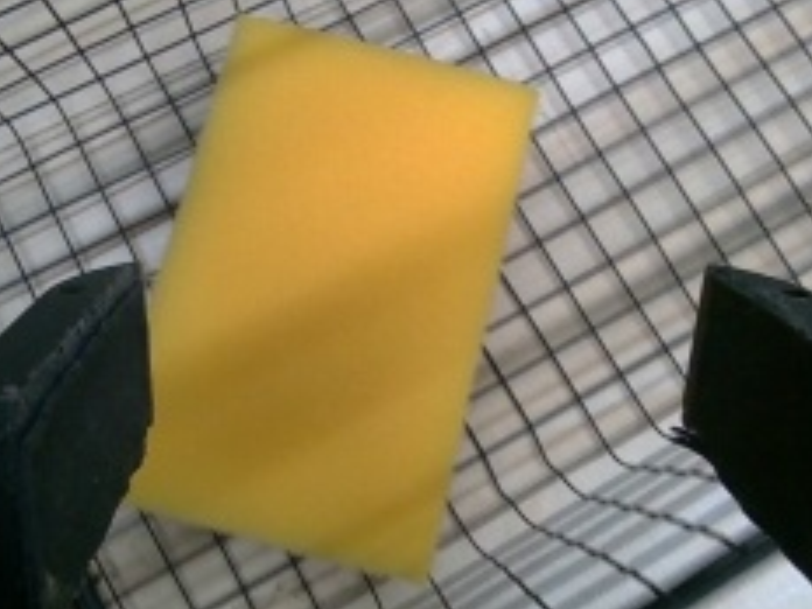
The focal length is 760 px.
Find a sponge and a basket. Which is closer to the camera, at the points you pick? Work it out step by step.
Sponge: pixel (320, 306), depth ≈ 15.7 cm
Basket: pixel (789, 15), depth ≈ 20.6 cm
Compare the depths: 15.7 < 20.6
Closer to the camera: sponge
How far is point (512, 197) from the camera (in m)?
0.16
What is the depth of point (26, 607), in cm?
6.6
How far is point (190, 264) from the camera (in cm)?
15.8
